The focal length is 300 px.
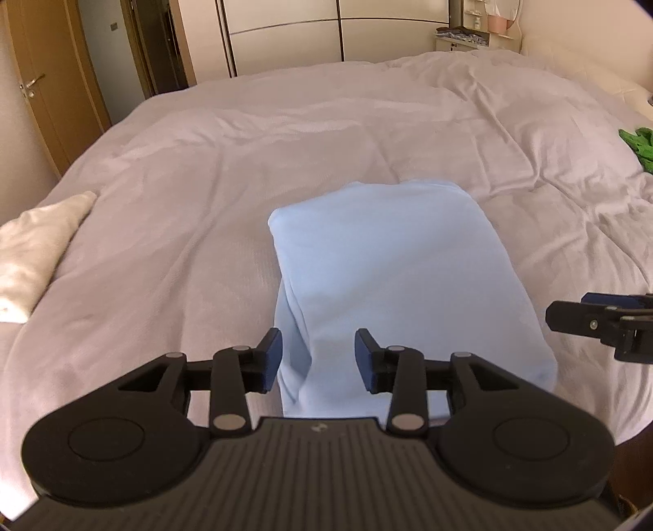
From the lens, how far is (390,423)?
6.2 centimetres

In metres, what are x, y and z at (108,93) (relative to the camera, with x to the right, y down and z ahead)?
(-2.257, -1.888, 2.231)

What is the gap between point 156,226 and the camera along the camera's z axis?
0.399m

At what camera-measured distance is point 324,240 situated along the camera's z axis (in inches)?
10.39

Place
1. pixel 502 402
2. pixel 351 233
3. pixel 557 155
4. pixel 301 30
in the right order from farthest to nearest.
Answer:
pixel 301 30, pixel 557 155, pixel 351 233, pixel 502 402

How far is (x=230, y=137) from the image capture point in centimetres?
58.0

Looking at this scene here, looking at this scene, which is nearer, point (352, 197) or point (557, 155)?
point (352, 197)

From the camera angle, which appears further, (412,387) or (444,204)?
(444,204)

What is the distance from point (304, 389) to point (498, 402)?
0.148 m

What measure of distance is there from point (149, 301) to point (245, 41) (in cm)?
207.1

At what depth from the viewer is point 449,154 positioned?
1.542 ft

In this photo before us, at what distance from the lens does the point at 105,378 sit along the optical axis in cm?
23.4

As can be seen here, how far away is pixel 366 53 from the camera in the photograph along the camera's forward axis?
1.672 m

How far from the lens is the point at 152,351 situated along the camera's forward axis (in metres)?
0.256

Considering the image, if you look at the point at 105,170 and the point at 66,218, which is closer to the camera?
the point at 66,218

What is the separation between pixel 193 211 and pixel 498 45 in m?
1.869

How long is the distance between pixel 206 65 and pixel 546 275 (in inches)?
89.53

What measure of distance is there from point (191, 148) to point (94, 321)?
41.1cm

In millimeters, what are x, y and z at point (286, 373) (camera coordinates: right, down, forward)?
(-26, 72, 210)

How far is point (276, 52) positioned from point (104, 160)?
1621 millimetres

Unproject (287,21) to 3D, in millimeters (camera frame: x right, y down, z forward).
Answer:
(-225, -1644, 1501)

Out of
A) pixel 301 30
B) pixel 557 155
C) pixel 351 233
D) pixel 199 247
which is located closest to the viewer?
pixel 351 233

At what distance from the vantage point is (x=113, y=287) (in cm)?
32.2
